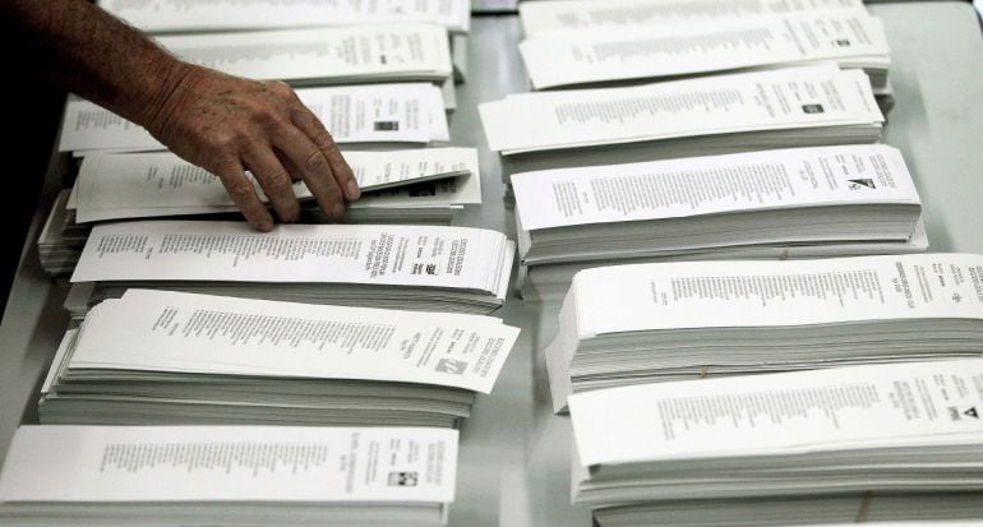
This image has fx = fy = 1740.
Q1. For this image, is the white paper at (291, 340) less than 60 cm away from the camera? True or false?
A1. false

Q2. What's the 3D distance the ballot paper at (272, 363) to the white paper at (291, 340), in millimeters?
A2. 26

